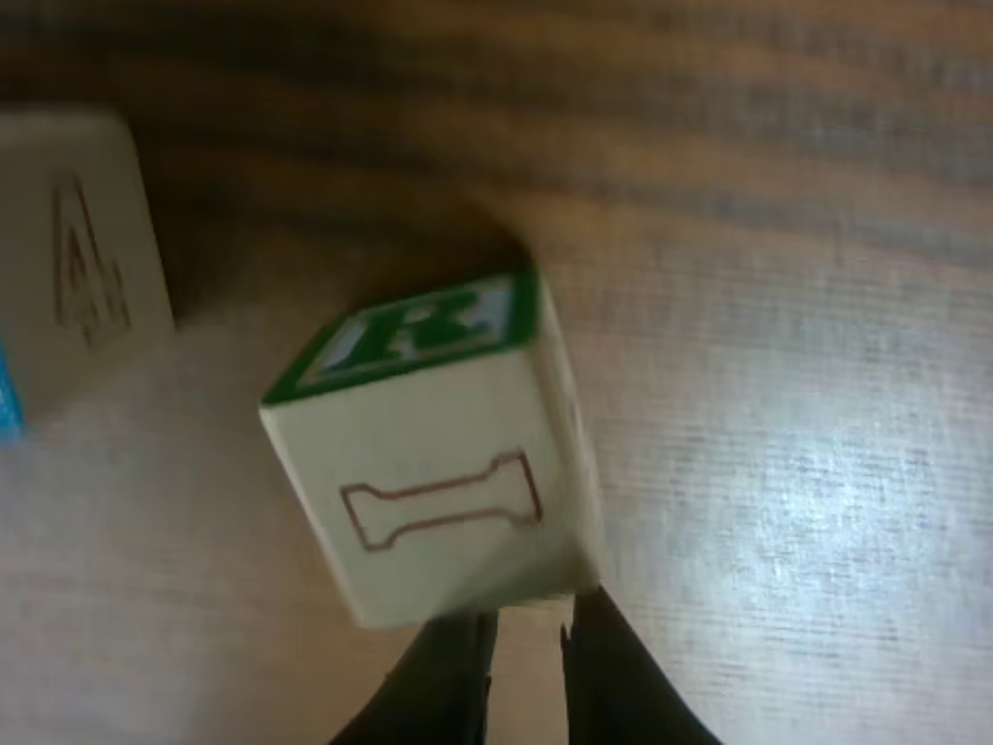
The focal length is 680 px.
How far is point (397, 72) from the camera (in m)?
0.083
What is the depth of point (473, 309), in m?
0.081
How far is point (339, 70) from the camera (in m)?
0.083
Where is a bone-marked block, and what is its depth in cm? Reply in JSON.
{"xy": [420, 408], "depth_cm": 6.7}
